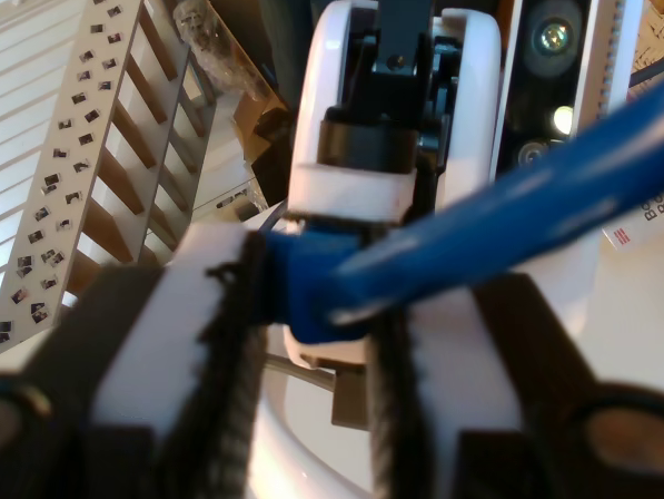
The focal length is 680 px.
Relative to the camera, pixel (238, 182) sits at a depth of 17.3ft.
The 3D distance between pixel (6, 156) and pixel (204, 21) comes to 4.2ft.
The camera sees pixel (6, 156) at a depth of 11.6ft.
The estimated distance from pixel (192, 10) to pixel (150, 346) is 10.9ft.
